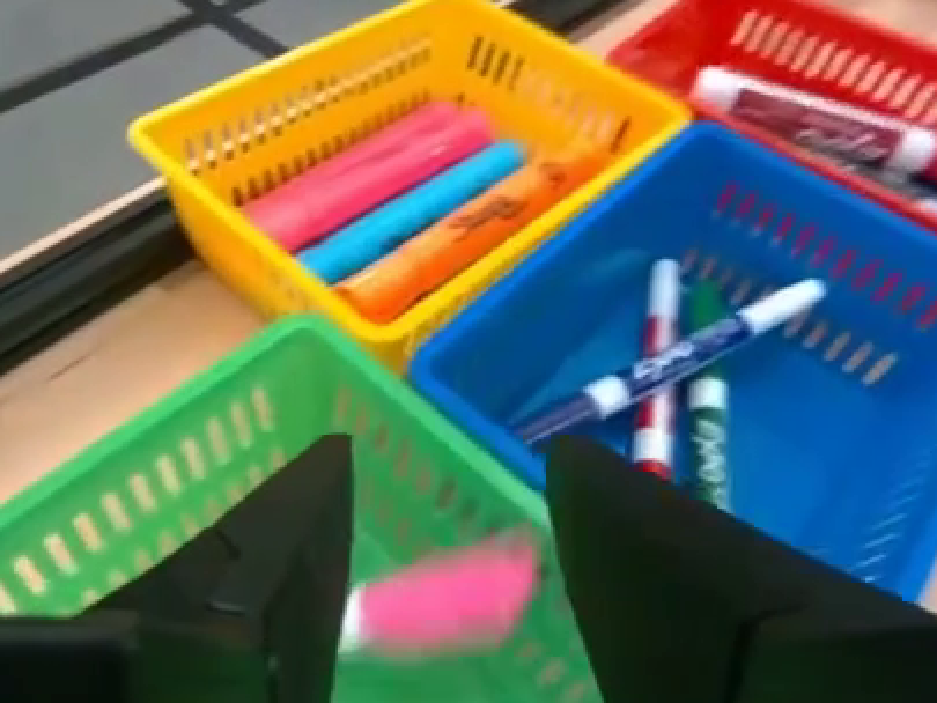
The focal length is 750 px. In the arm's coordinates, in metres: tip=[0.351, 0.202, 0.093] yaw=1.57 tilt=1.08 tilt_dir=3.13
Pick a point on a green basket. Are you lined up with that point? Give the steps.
Green basket: pixel (119, 514)
Spot straight below the gripper: (427, 645)
Gap right in the image ≈ -0.069 m
Gap up in the image ≈ 0.024 m
Image right, in the arm's axes = (cos(yaw), sin(yaw)) = (cos(1.57), sin(1.57)) = (0.001, 1.000)
Image up, in the arm's axes = (-sin(yaw), cos(yaw)) = (-1.000, 0.001)
Move = gap right · image right + gap up · image up = -0.069 · (0.001, 1.000) + 0.024 · (-1.000, 0.001) = (-0.024, -0.069) m
New position = tip + move = (0.351, 0.202) + (-0.024, -0.069) = (0.327, 0.133) m
Distance to move = √((-0.024)² + (-0.069)²) = 0.073 m
Lined up (within 0.02 m)? 0.073 ≥ 0.02, so no
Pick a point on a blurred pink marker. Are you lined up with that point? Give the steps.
Blurred pink marker: pixel (440, 600)
Spot straight below the gripper: (427, 645)
Gap right in the image ≈ 0.003 m
Gap up in the image ≈ 0.007 m
Image right, in the arm's axes = (cos(yaw), sin(yaw)) = (cos(1.57), sin(1.57)) = (0.001, 1.000)
Image up, in the arm's axes = (-sin(yaw), cos(yaw)) = (-1.000, 0.001)
Move = gap right · image right + gap up · image up = 0.003 · (0.001, 1.000) + 0.007 · (-1.000, 0.001) = (-0.007, 0.003) m
New position = tip + move = (0.351, 0.202) + (-0.007, 0.003) = (0.344, 0.205) m
Distance to move = √((-0.007)² + 0.003²) = 0.008 m
Lined up (within 0.02 m)? 0.008 < 0.02, so yes
